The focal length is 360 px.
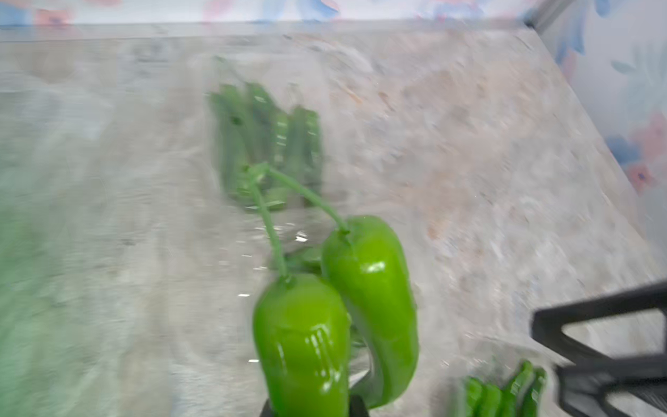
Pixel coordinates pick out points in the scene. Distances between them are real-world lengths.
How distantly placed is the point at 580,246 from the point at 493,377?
21.9 cm

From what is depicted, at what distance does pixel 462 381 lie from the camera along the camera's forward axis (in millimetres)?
352

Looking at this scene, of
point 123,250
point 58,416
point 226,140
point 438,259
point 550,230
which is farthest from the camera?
point 550,230

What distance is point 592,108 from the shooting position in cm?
64.0

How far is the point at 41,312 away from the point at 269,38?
358mm

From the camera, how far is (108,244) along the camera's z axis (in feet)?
0.98

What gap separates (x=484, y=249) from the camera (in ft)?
1.37

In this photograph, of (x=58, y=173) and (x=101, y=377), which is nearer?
(x=101, y=377)

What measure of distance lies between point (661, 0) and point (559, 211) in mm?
342

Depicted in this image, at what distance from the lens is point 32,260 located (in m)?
0.28

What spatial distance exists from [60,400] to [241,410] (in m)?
0.13

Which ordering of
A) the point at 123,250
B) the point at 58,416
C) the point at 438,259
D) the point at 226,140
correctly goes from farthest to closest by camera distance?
the point at 438,259 → the point at 226,140 → the point at 123,250 → the point at 58,416

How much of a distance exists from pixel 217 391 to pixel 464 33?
1.897ft

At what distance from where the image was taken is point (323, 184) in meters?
0.38

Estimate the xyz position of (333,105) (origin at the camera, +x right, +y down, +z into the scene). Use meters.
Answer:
(-0.002, -0.115, 0.427)

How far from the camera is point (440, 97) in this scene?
500 millimetres

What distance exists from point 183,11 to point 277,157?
238 millimetres

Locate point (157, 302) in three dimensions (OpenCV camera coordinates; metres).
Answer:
(-0.149, 0.075, 0.293)

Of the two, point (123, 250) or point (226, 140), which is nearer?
point (123, 250)

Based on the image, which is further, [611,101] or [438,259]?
[611,101]

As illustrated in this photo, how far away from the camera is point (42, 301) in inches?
10.52

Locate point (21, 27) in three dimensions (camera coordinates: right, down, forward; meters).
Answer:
(-0.326, -0.177, 0.353)

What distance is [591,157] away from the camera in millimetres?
556
